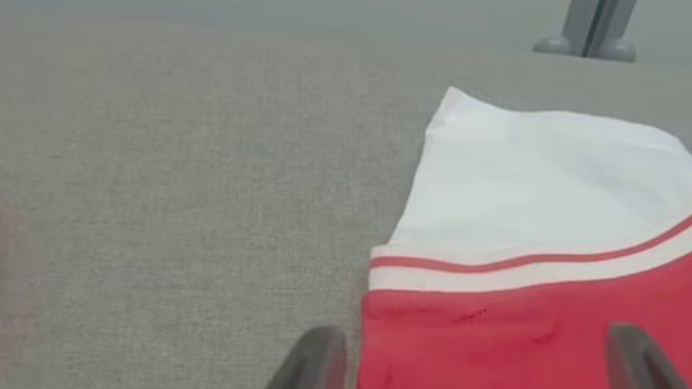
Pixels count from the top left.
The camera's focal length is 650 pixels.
The 3D distance between pixel (x=69, y=225) and pixel (x=182, y=100) comes to 9cm.
The segment joining pixel (x=545, y=80) and pixel (x=64, y=387) has a length of 26cm.
The Euclidean distance from pixel (x=80, y=219) to pixel (x=363, y=29) measures 46cm.
In camera coordinates, pixel (x=182, y=100) has a depth of 31cm.
Of pixel (x=64, y=387) and pixel (x=80, y=219), the lower depth value goes to pixel (x=64, y=387).
